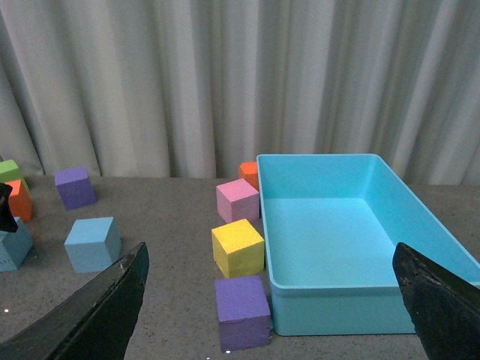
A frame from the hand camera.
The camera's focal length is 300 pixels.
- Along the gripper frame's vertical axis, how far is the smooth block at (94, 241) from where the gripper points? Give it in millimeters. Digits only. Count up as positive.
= -219
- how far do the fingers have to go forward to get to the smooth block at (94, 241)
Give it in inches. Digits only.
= 10.0
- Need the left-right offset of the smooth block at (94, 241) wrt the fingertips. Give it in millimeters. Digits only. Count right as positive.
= -221
